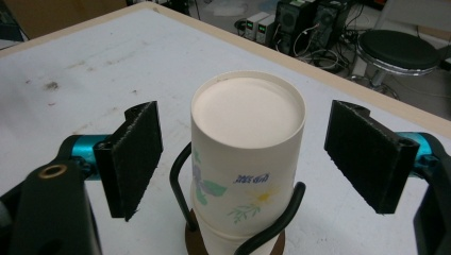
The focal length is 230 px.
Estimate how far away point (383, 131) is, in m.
0.078
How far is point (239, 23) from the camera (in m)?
2.035
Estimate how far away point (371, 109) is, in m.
0.388
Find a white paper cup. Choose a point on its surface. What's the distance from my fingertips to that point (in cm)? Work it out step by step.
Where the fingertips would meet: pixel (243, 140), depth ≈ 11.2 cm
White paper cup: pixel (248, 105), depth ≈ 11.1 cm
Ahead = object depth - fingertip depth = 11.1 - 11.2 = -0.1 cm
Right of the fingertips ≈ 0.2 cm
Down from the fingertips ≈ -1.7 cm
Distance = √(ahead² + right² + down²) = √((-0.1)² + 0.2² + (-1.7)²) = 1.7 cm
